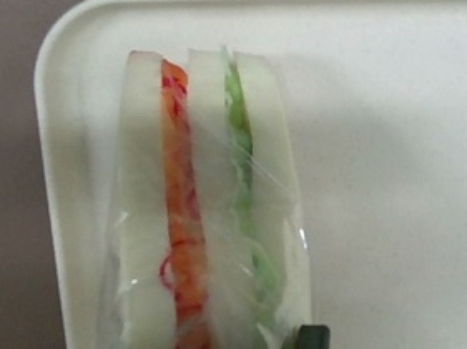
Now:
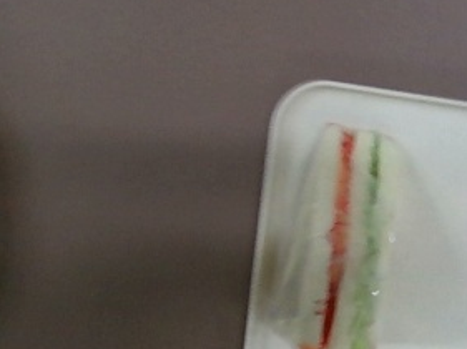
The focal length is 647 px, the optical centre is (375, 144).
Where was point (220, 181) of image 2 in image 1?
out of view
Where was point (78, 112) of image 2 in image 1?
out of view
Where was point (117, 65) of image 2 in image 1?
out of view
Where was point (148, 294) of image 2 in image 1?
out of view
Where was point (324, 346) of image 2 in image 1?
out of view
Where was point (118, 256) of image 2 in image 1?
out of view
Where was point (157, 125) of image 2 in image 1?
out of view
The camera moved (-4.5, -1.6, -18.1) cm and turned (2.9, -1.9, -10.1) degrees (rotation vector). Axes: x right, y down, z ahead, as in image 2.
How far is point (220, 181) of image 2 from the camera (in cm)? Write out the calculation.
Same point in image 1: out of view, so can't triangulate
Depth ~ 43.5 cm
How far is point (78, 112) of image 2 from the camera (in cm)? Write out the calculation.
Same point in image 1: out of view, so can't triangulate
Depth ~ 43.5 cm
